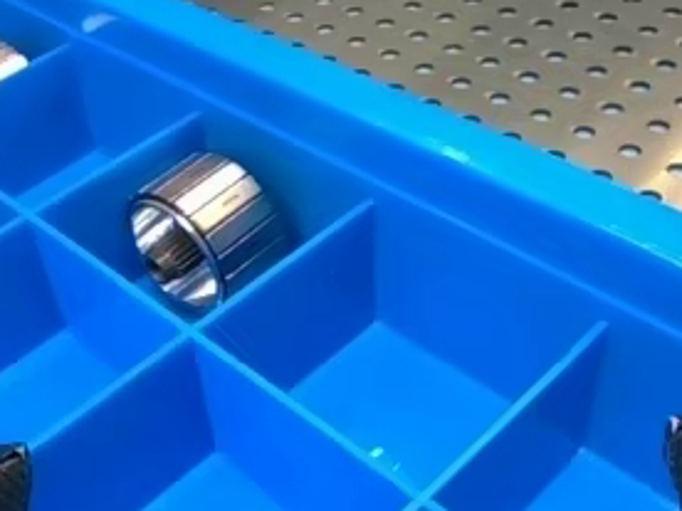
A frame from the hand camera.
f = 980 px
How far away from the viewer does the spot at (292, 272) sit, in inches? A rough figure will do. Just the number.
8

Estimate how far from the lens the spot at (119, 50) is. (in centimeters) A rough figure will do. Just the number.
25

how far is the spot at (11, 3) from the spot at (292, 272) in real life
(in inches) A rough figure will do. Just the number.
5

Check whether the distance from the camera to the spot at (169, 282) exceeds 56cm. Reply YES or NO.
NO.

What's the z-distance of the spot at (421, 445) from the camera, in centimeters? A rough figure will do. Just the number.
20

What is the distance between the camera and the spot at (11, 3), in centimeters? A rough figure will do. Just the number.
27

